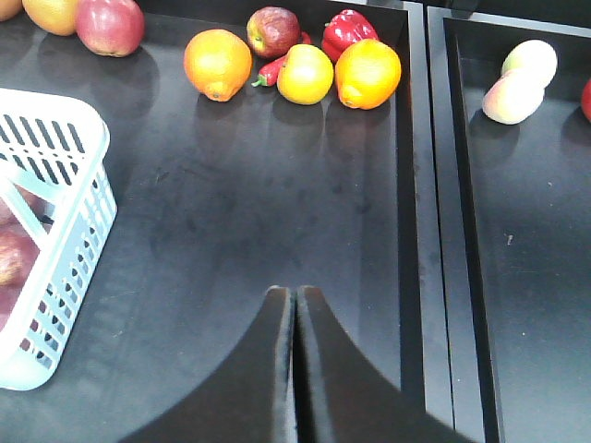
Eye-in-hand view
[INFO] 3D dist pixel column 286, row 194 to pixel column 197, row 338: 21.0 centimeters.
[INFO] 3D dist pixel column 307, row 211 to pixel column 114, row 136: 28.2 centimeters.
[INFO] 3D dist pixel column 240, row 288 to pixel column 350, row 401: 45.8 centimeters.
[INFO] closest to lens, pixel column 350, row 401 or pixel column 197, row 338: Pixel column 350, row 401.
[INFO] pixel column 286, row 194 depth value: 59.3 centimeters.
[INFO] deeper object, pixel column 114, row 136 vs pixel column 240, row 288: Pixel column 114, row 136.
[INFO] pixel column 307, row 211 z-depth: 58.0 centimeters.
